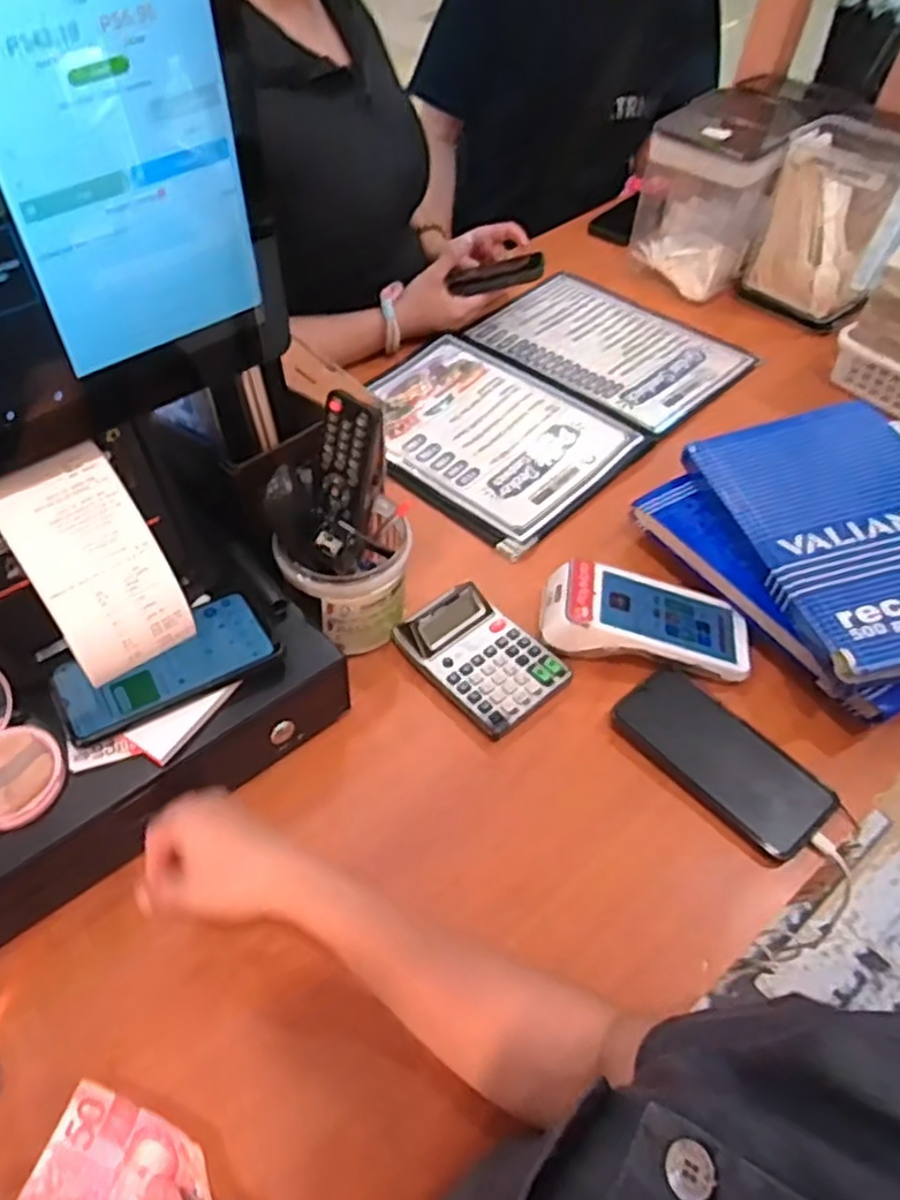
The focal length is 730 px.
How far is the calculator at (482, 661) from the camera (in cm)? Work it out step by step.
Opposite edges: (424, 607), (533, 713)
True size: about 13.3 cm
Size in the image = sqrt((533 - 424)^2 + (713 - 607)^2) = 152 px
Distance = focal length * true size / size in the image = 730 * 13.3 / 152 = 63.9 cm
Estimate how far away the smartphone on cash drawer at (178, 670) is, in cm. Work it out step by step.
Opposite edges: (61, 713), (264, 626)
True size: about 16.2 cm
Size in the image = sqrt((264 - 61)^2 + (713 - 626)^2) = 221 px
Distance = focal length * true size / size in the image = 730 * 16.2 / 221 = 53.5 cm
